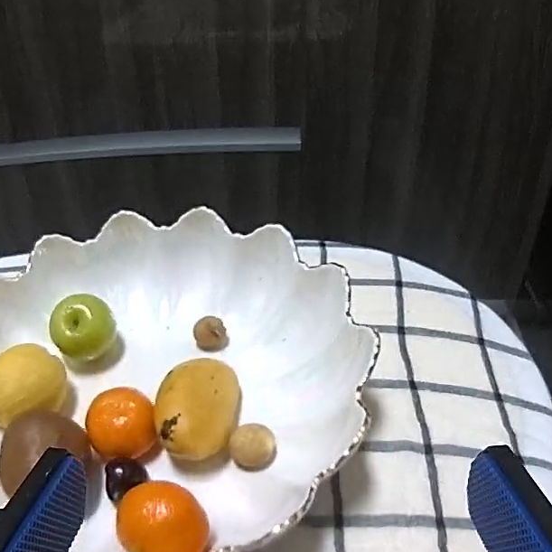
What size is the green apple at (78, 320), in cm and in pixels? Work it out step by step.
True size: about 4.8 cm
Edges: (66, 296), (97, 358)
Apparent size = sqrt((97 - 66)^2 + (358 - 296)^2) = 69 px
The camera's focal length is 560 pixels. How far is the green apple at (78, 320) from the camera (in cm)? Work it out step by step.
Distance from the camera = focal length * true size / apparent size = 560 * 4.8 / 69 = 39.0 cm
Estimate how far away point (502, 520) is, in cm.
9.5
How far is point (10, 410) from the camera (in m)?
0.313
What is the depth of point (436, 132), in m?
0.795
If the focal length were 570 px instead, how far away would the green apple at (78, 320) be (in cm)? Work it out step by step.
Distance from the camera = focal length * true size / apparent size = 570 * 4.8 / 69 = 39.7 cm
